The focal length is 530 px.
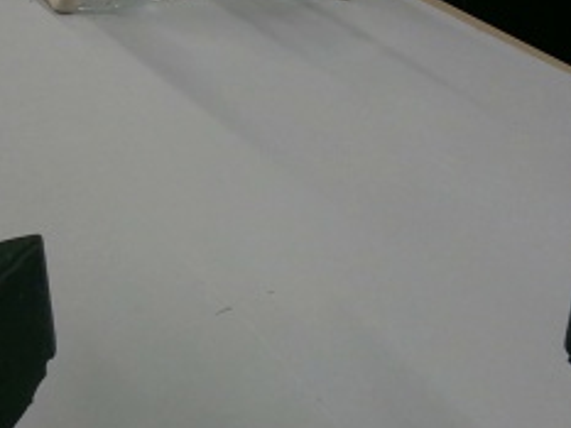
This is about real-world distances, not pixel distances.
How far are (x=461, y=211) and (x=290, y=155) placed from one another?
85 mm

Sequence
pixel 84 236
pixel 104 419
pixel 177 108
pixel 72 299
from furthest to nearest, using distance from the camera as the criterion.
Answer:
1. pixel 177 108
2. pixel 84 236
3. pixel 72 299
4. pixel 104 419

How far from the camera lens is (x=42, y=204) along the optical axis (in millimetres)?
196

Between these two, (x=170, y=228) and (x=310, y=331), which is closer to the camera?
(x=310, y=331)

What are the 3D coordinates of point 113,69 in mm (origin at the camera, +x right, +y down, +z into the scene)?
(-91, -77, 280)

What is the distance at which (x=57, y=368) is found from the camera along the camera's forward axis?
14.9cm

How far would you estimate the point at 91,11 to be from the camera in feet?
1.072

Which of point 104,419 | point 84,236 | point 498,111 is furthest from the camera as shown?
point 498,111

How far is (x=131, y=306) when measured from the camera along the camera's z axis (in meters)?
0.171

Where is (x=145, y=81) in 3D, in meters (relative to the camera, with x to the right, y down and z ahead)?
(-0.074, -0.070, 0.279)

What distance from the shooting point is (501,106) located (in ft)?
1.168

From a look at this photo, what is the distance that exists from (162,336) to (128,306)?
16 mm

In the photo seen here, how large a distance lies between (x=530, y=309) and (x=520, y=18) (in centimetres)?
182.1

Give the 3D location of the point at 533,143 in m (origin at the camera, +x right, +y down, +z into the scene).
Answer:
(0.148, -0.043, 0.326)

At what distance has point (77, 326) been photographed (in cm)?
16.1

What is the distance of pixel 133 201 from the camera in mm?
208

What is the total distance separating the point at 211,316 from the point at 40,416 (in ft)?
0.195

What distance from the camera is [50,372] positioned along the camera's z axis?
148 mm

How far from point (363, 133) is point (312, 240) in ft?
0.317

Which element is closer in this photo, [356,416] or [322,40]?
[356,416]

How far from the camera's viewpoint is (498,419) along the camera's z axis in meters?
0.173

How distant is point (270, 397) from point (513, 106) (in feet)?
0.932

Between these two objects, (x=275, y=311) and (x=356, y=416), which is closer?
(x=356, y=416)
